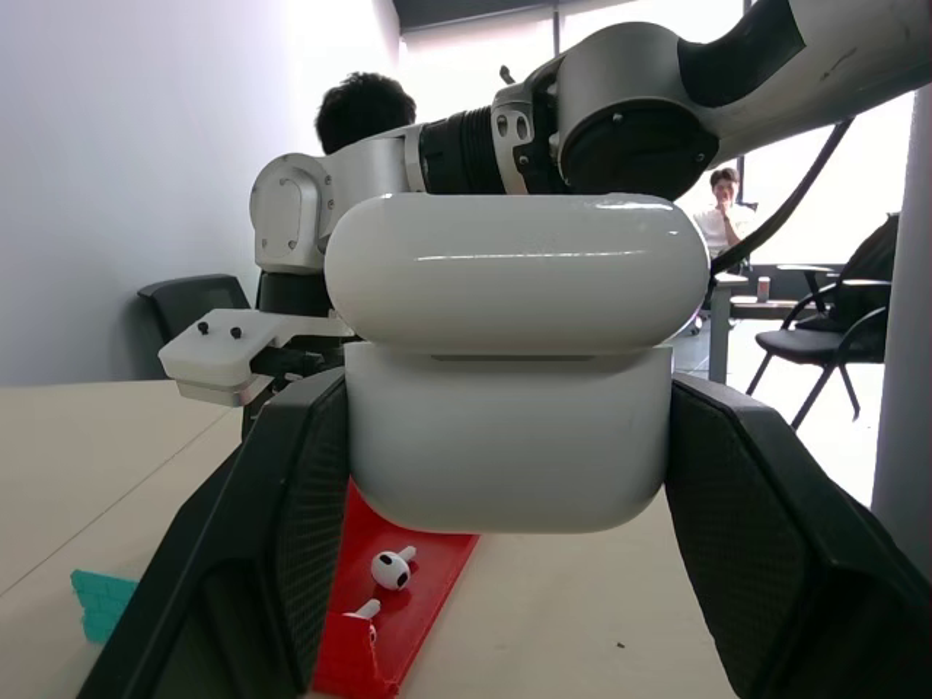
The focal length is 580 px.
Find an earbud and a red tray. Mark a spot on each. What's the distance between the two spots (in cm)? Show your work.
Earbud: at (389, 567), depth: about 28.3 cm
Red tray: at (402, 632), depth: about 26.4 cm
Difference in the image plane: about 2.5 cm
Depth difference = 28.3 - 26.4 = 1.9 cm
Total distance = sqrt(difference in the image plane^2 + depth difference^2) = sqrt(2.5^2 + 1.9^2) = 3.1 cm
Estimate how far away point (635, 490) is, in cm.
8.6
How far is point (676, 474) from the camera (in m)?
0.09
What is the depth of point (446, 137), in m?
0.28
